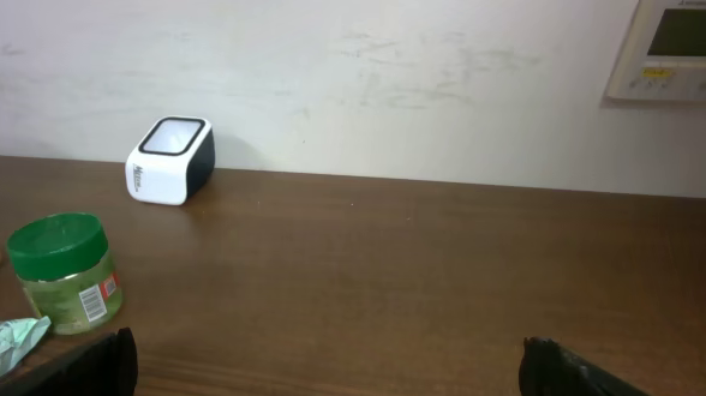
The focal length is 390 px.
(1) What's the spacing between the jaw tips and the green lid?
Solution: 0.279 meters
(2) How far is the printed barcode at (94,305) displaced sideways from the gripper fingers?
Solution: 0.186 meters left
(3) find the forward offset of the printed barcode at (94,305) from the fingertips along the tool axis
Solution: 0.186 meters
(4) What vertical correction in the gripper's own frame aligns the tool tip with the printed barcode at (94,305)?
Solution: 0.130 meters down
